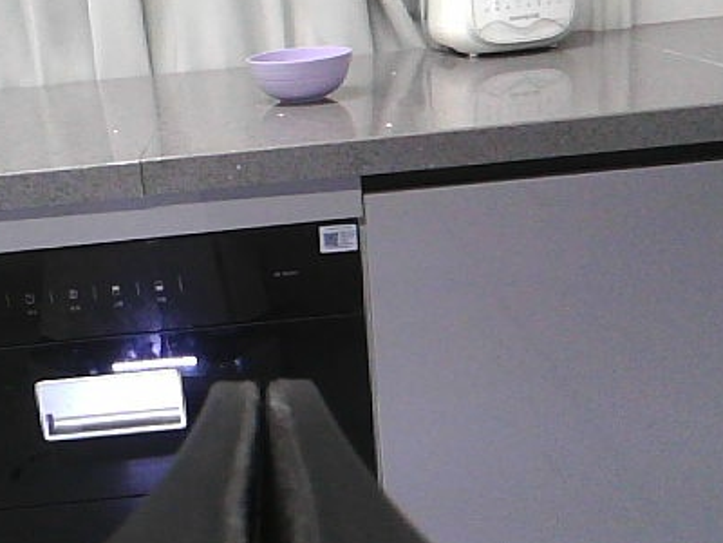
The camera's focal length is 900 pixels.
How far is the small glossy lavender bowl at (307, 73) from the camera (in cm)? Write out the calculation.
Physical size ≈ 11.3 cm
Edges: (255, 78), (345, 71)
Apparent size = sqrt((345 - 255)^2 + (78 - 71)^2) = 90 px
Depth = focal length * physical size / apparent size = 900 * 11.3 / 90 = 113.0 cm
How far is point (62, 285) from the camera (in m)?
0.993
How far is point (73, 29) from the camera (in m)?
1.543
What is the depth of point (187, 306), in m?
1.003
